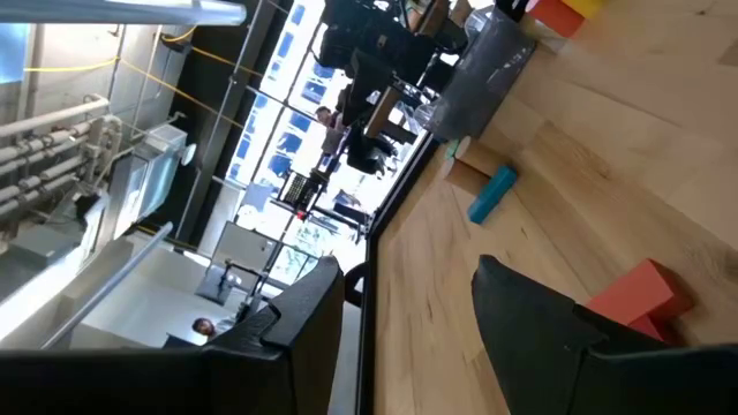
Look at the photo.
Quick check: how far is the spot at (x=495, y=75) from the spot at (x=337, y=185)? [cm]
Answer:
Roughly 324.0 cm.
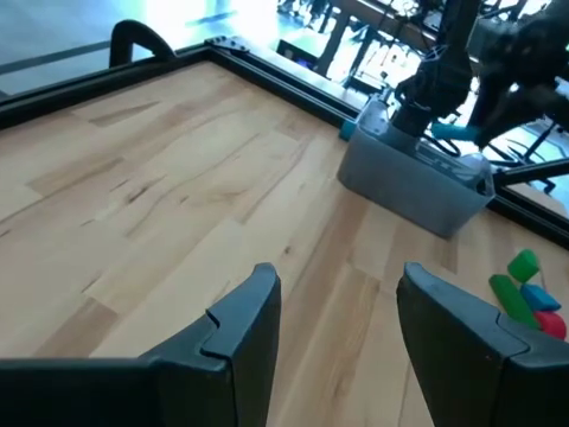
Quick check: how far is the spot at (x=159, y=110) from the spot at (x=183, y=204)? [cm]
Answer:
Roughly 17.8 cm.
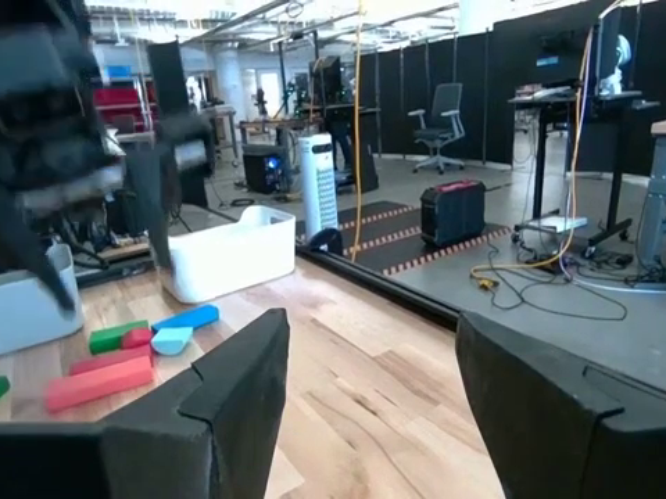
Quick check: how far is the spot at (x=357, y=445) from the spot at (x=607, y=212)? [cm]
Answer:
Roughly 368.2 cm.
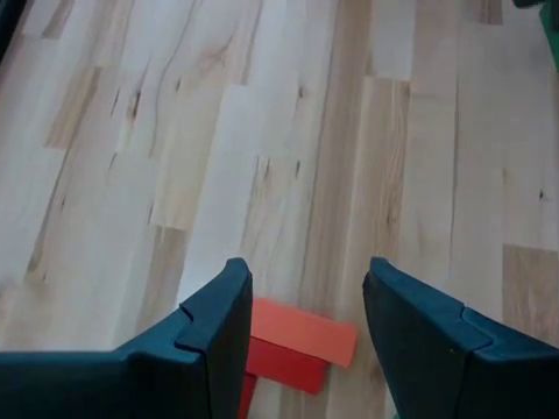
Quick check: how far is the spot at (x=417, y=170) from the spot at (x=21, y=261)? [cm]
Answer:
Roughly 35.0 cm.
